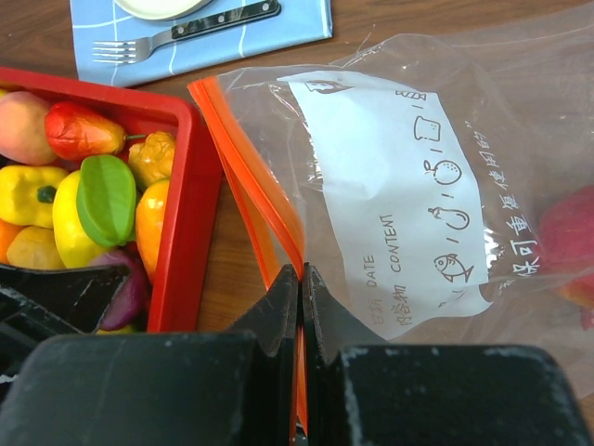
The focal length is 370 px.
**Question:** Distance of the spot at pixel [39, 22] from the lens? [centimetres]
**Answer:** Somewhere near 44.8 centimetres.

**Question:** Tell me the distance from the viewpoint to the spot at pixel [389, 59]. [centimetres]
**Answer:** About 28.7 centimetres.

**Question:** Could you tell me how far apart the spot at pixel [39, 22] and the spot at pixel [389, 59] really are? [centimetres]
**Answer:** Around 44.4 centimetres, point to point.

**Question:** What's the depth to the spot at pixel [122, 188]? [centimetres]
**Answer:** Close to 33.5 centimetres.

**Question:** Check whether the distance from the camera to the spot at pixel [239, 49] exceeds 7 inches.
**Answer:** yes

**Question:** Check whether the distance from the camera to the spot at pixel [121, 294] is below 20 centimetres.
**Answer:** no

